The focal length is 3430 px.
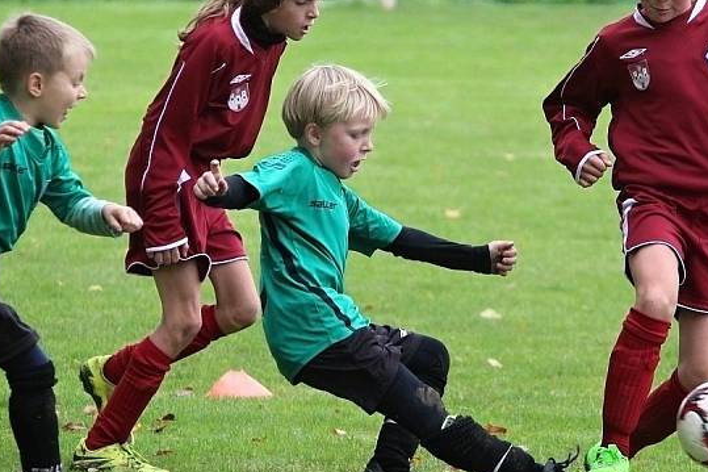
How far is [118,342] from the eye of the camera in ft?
55.7

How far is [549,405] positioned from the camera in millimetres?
15228

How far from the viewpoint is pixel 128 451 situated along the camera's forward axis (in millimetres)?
12364

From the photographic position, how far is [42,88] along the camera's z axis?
10.6 m

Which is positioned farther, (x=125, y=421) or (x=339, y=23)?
(x=339, y=23)

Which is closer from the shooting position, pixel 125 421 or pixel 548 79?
pixel 125 421

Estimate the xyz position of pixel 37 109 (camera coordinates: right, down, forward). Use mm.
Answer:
(-982, -391, 10639)

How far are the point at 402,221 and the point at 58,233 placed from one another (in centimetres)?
259

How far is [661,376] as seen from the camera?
55.1 ft

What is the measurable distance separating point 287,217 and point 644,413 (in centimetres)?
202

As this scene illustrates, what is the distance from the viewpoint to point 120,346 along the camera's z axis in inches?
660

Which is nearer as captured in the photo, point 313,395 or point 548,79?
point 313,395

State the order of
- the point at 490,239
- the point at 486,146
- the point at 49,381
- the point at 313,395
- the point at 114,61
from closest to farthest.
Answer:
the point at 49,381 < the point at 313,395 < the point at 490,239 < the point at 486,146 < the point at 114,61

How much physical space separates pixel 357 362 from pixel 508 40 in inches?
1194

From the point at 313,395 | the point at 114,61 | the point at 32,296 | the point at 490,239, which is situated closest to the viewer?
the point at 313,395

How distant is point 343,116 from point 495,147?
726 inches

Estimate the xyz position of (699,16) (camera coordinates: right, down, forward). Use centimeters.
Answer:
(122, -77, 1210)

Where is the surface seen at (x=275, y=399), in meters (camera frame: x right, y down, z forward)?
(-0.35, 0.72, 15.19)

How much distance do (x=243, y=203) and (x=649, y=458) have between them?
320 centimetres

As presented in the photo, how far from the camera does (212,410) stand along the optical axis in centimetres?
1449

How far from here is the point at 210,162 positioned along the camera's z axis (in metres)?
11.8

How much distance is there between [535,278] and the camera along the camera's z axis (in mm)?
21096

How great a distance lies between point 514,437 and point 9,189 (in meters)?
3.96
